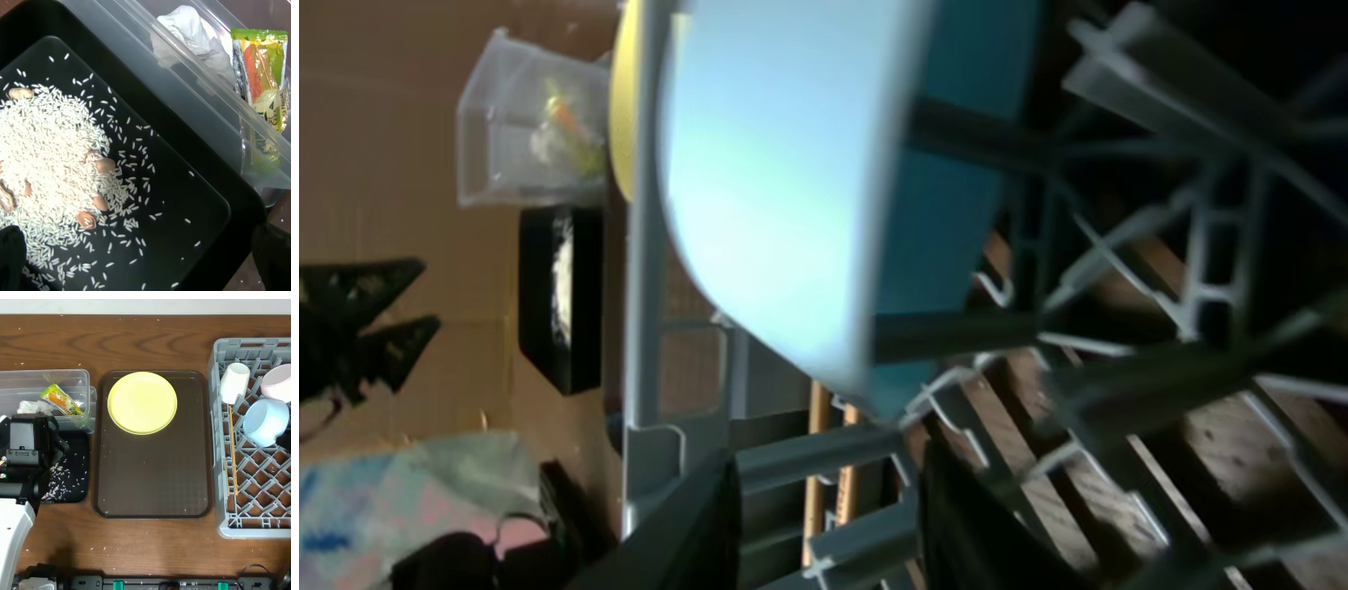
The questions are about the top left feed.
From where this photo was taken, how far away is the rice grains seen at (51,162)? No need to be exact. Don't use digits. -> two hundred twenty-four millimetres
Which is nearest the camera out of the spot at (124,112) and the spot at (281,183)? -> the spot at (281,183)
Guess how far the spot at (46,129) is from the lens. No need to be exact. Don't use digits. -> two hundred twenty-eight millimetres
